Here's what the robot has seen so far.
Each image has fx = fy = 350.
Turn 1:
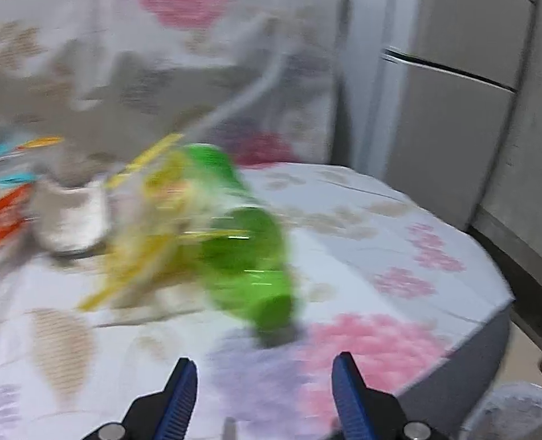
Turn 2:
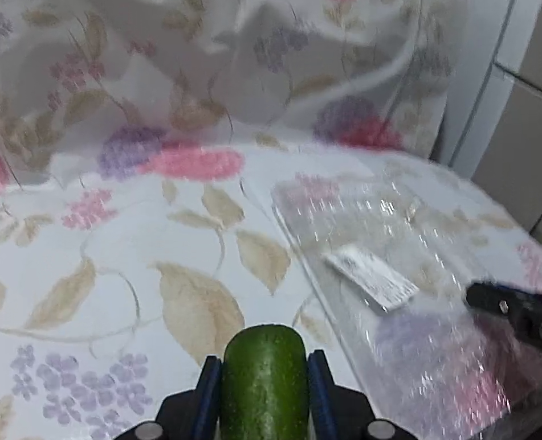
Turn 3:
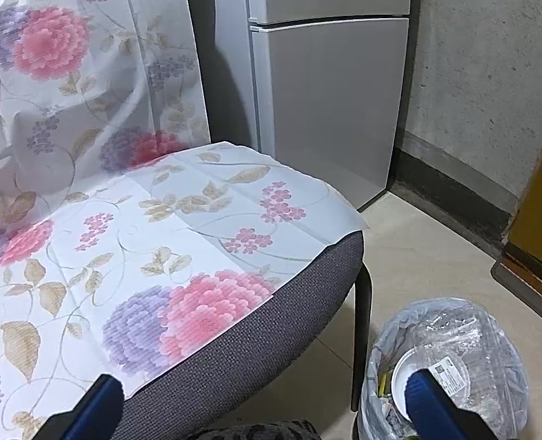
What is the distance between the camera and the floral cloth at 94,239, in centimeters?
About 37.9 cm.
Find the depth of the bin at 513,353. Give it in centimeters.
About 42.3 cm.
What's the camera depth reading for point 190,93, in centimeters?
About 51.6 cm.
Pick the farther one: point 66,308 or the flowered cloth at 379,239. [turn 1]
The flowered cloth at 379,239.
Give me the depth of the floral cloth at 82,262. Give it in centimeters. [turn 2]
About 19.3 cm.
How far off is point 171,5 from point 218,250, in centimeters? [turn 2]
About 23.2 cm.
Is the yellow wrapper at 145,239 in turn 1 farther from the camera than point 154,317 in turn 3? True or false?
False.
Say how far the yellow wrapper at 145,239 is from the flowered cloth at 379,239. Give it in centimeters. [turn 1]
About 20.4 cm.
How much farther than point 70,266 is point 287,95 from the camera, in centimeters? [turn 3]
About 29.1 cm.
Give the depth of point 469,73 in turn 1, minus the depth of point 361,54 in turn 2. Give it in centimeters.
21.5 cm.
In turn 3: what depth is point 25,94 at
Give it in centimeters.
About 36.2 cm.
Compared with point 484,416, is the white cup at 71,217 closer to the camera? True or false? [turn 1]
True.
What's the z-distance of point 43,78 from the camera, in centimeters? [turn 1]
About 28.3 cm.
